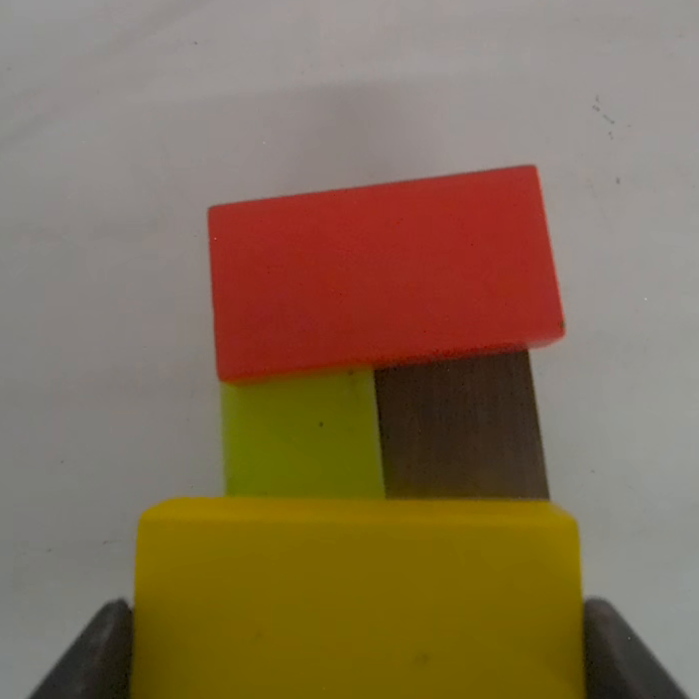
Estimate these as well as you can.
- Which is closer to where the photo was taken from, the red block @ (412, 270) or the yellow block @ (344, 632)?
A: the yellow block
B: the red block
- A
- Width across the red block @ (412, 270), please.
A: 1.6 cm
B: 3.0 cm
- B
- I'd like the real length of the red block @ (412, 270), please.
A: 8.8 cm
B: 5.9 cm
C: 13.0 cm
D: 4.0 cm
- B
- Work out how far the brown block @ (459, 410) is from the camera's viewpoint.
A: 4.6 cm
B: 12.7 cm
C: 7.7 cm
- B
